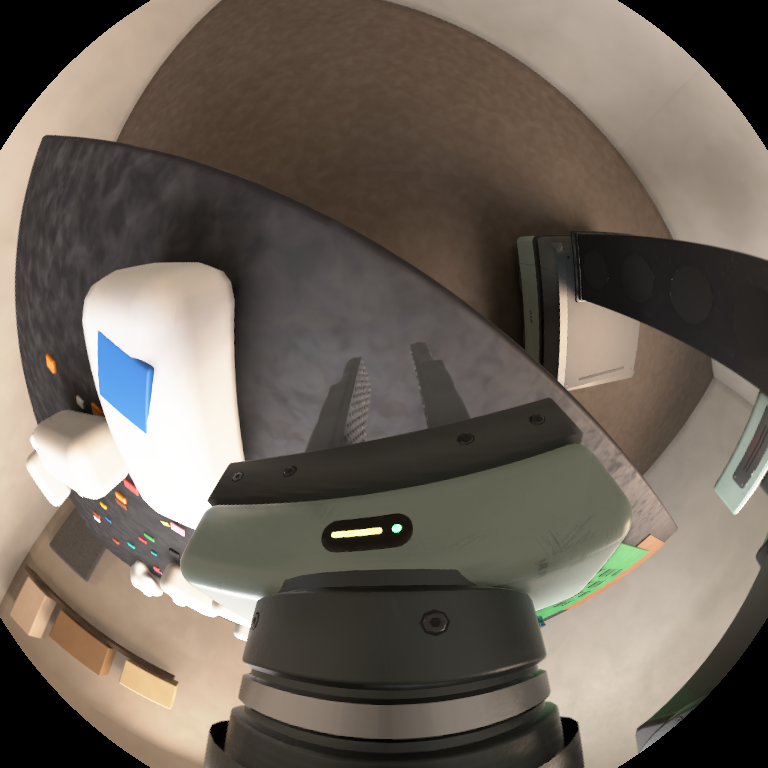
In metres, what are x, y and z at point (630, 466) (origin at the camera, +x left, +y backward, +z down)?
(-0.459, -0.339, 0.154)

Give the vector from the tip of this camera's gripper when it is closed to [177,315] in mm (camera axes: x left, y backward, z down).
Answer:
(138, 49, -32)

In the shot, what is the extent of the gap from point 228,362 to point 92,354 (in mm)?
129

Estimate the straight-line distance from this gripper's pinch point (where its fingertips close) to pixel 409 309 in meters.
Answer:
0.07

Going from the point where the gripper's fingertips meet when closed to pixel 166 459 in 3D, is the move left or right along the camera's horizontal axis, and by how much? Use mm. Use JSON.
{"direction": "left", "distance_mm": 183}

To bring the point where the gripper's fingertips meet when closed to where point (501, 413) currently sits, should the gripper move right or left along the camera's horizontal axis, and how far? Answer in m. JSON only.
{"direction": "right", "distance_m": 0.029}

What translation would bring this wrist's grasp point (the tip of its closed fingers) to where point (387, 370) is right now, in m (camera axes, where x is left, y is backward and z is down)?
(0.001, -0.074, -0.001)

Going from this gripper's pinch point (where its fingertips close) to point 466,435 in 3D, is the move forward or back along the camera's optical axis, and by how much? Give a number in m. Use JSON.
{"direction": "back", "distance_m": 0.118}

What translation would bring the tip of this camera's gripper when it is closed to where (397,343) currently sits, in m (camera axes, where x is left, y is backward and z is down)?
(-0.008, -0.062, -0.025)

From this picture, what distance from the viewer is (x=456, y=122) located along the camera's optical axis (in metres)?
0.62

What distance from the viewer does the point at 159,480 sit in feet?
0.58

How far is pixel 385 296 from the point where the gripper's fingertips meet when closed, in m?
0.08

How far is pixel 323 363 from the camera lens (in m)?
0.26

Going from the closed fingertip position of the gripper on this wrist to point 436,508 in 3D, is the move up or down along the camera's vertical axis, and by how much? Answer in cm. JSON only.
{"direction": "down", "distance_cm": 3.7}

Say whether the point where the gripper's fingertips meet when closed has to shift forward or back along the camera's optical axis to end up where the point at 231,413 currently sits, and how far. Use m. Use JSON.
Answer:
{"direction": "forward", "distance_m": 0.052}

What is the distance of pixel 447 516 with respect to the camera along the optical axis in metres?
0.05

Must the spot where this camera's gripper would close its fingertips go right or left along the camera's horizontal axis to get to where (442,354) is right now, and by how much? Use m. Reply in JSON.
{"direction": "right", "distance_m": 0.051}

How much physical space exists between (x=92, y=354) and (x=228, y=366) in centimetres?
12.9

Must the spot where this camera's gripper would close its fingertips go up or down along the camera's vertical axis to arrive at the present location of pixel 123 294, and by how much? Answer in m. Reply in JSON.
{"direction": "up", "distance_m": 0.047}

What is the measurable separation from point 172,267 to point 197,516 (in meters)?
0.23
